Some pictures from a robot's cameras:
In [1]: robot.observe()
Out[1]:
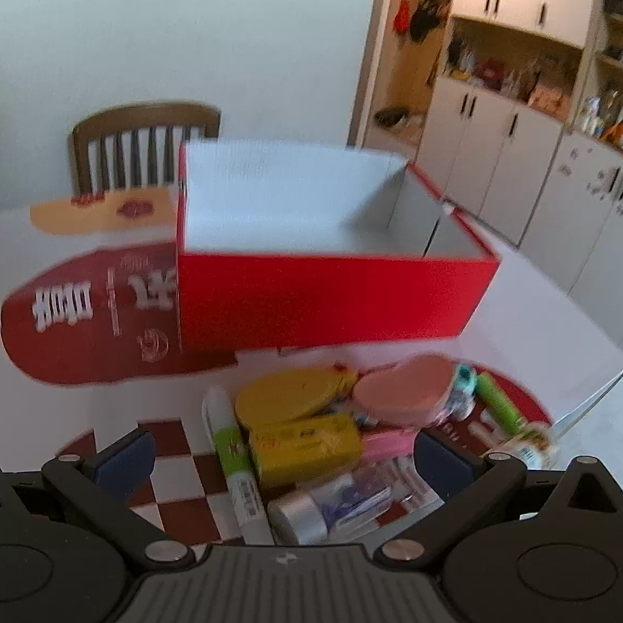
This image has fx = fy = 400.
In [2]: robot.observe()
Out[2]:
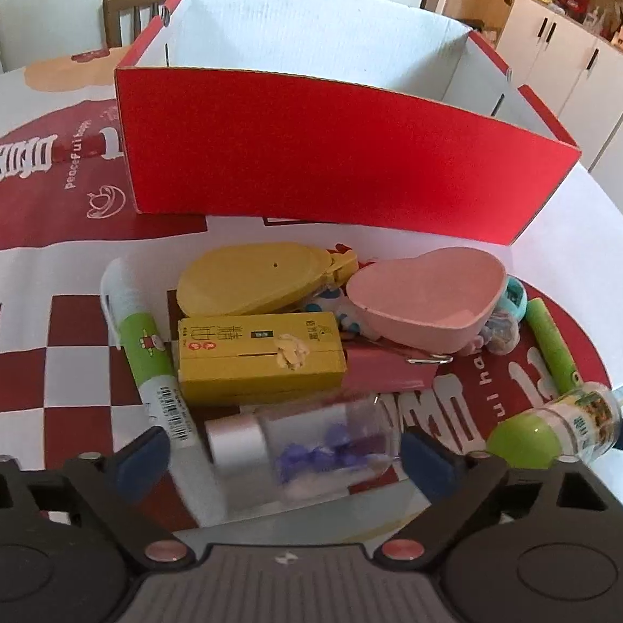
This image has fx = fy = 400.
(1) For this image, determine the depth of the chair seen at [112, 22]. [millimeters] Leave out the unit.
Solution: 721
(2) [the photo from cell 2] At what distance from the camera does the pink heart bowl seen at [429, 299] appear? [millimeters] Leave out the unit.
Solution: 164
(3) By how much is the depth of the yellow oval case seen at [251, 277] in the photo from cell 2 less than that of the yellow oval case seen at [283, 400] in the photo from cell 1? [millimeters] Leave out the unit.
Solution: 88
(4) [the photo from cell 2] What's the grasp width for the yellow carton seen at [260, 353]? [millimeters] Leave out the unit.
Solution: 39
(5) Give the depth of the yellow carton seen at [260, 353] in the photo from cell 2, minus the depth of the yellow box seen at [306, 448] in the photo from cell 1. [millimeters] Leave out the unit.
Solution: -81
